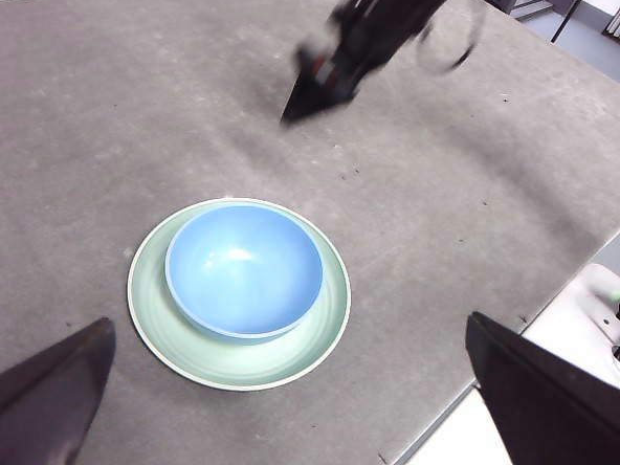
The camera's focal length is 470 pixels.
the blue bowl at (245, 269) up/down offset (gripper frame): 5.6 inches down.
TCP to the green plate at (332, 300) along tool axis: 11.6 inches.
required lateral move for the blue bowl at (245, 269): Left.
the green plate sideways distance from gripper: 1.5 inches to the right.
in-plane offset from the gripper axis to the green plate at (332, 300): 1.5 inches to the right, 6.5 inches down.
